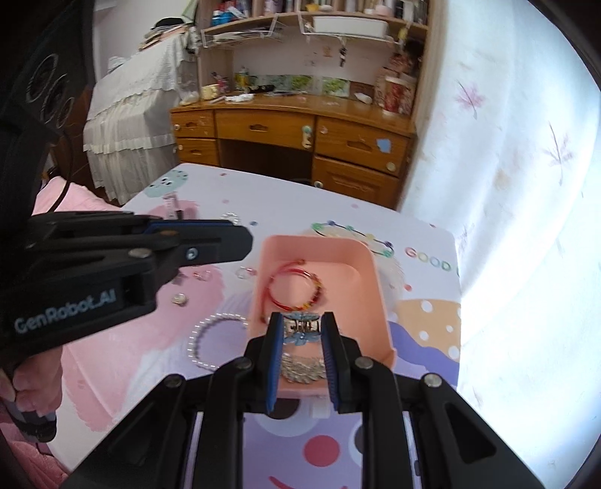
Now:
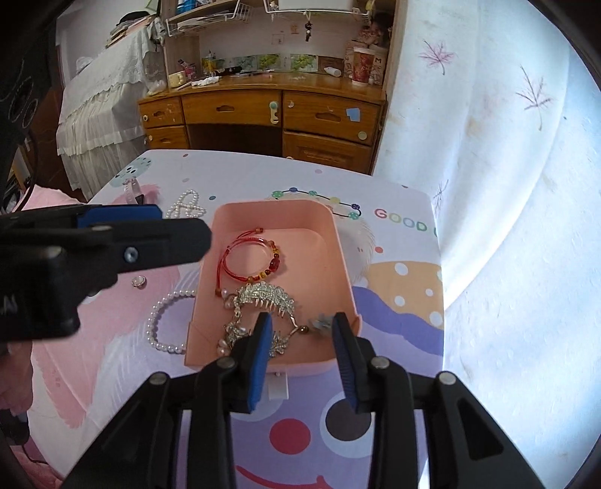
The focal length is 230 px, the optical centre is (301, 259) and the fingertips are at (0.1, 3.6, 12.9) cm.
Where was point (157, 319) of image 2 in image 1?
[199, 338]
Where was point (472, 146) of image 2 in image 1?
[499, 197]
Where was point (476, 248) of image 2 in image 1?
[496, 293]
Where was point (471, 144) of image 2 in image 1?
[498, 196]
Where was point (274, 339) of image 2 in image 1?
[315, 363]
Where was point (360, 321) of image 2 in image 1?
[395, 354]
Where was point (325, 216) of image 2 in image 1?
[364, 254]
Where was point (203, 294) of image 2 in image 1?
[248, 319]
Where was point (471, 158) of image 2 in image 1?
[498, 208]
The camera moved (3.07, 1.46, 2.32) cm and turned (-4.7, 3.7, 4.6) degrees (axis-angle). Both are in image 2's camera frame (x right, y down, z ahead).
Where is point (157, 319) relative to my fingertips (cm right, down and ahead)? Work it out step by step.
Match in image 1: (199, 338)
Lens distortion: too large to triangulate
Depth by eye ≈ 20.2 cm
Right of the camera ≈ -15.2 cm
Down from the camera ≈ 6.4 cm
Offset = (right, down, depth) - fingertips = (-15.2, 6.4, 20.2) - (0.1, 3.6, 12.9) = (-15.3, 2.8, 7.3) cm
Between the fingers? no
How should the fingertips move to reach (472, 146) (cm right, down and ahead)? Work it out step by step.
Match in image 1: (499, 197)
Lens distortion: too large to triangulate
Depth by eye ≈ 17.5 cm
Right of the camera ≈ 18.4 cm
Down from the camera ≈ -12.2 cm
Offset = (right, down, depth) - fingertips = (18.4, -12.2, 17.5) - (0.1, 3.6, 12.9) = (18.3, -15.8, 4.6) cm
Between the fingers? no
